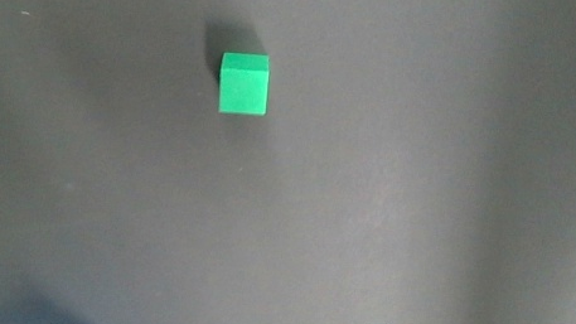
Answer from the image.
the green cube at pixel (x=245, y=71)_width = 3.6 cm
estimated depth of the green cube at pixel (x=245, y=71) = 36.0 cm
